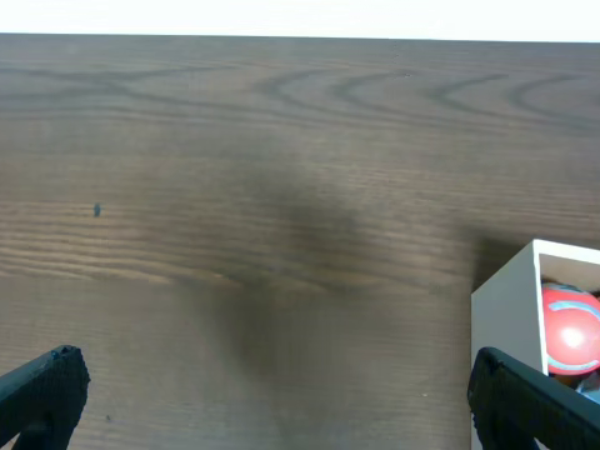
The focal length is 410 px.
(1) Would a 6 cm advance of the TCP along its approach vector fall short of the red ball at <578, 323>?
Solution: Yes.
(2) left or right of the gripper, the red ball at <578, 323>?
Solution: From what I can see, right.
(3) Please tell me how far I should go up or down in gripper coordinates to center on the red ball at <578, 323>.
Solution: It's 8.9 cm down.
